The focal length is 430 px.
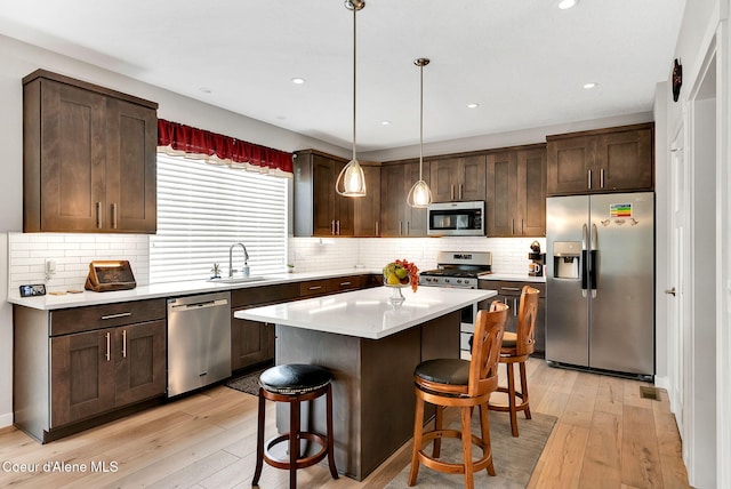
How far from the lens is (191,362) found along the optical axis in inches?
139

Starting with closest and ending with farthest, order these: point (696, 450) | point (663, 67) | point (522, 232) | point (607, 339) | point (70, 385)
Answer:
point (696, 450) < point (70, 385) < point (663, 67) < point (607, 339) < point (522, 232)

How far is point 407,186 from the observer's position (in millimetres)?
5969

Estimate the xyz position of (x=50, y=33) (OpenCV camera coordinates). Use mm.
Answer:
(-2131, -1427, 2883)

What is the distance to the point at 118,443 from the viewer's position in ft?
8.98

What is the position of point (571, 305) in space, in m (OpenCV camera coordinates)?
(2.11, 0.62, 4.35)

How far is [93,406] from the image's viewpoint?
2889mm

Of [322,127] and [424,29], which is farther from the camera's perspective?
[322,127]

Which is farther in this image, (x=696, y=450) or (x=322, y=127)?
(x=322, y=127)

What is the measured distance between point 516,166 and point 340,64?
2761mm

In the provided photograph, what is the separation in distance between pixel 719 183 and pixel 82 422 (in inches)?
149

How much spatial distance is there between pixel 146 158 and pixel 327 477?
2.76 metres

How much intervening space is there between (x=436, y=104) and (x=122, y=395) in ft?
12.3

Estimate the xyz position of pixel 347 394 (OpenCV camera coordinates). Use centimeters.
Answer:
(-10, 83, 236)

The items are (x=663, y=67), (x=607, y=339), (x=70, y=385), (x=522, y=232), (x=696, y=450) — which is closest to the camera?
(x=696, y=450)

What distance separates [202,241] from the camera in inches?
172

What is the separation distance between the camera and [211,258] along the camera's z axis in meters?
4.46

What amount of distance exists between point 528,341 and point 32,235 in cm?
361

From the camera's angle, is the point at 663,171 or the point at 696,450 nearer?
the point at 696,450

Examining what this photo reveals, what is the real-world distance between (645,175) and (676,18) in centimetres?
185

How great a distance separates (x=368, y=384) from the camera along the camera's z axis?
2375mm

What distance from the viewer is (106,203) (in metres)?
3.20

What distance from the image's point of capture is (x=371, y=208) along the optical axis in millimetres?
6168
